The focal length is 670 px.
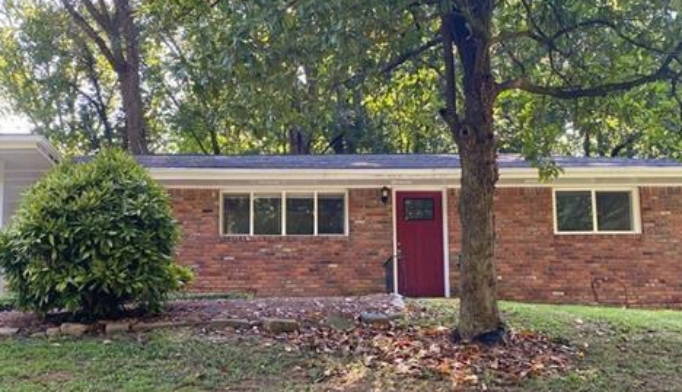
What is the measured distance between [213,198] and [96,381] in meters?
6.94

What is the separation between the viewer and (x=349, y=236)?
1248 cm

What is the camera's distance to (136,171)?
25.5ft

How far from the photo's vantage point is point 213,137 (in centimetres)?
2169

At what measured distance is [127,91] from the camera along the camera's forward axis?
21.0 m

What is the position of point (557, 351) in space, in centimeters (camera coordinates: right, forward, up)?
(203, 656, -148)

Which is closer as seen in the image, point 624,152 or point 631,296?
point 631,296

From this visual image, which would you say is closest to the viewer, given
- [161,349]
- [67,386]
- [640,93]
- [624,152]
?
[67,386]

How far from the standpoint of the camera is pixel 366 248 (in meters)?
12.5

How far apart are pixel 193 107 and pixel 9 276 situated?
11485 mm

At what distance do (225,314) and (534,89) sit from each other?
421 cm

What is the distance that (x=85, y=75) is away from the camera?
75.8 ft

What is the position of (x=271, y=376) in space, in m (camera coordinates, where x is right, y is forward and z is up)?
(-0.59, 5.65, -1.53)

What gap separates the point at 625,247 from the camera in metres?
12.6

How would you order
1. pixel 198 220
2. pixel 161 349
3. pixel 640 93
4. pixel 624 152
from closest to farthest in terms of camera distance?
1. pixel 161 349
2. pixel 640 93
3. pixel 198 220
4. pixel 624 152

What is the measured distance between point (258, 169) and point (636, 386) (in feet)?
25.8

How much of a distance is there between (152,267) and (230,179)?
16.5ft

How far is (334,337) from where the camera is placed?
6.96 metres

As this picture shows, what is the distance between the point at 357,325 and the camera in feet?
24.6

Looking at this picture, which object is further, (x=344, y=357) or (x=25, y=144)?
(x=25, y=144)

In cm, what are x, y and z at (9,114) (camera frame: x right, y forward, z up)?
(-1290, 2518, 318)

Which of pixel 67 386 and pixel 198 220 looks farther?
pixel 198 220

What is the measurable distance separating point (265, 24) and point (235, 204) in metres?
6.79
